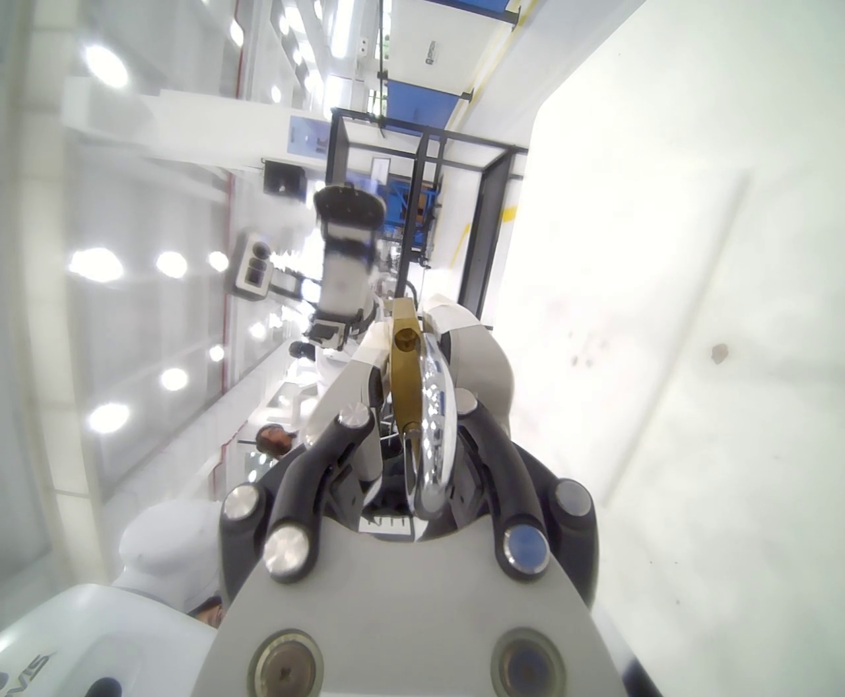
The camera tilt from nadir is 81 degrees.
